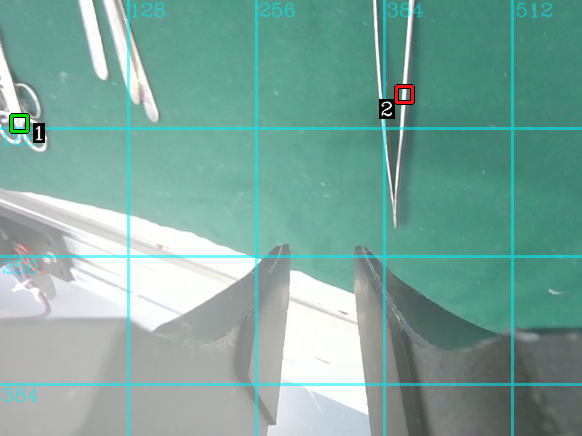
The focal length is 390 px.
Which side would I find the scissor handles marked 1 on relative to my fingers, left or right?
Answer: It's left for the scissor handles marked 1.
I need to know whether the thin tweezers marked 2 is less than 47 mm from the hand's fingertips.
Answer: No
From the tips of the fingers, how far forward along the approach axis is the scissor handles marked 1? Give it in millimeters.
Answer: About 173 mm.
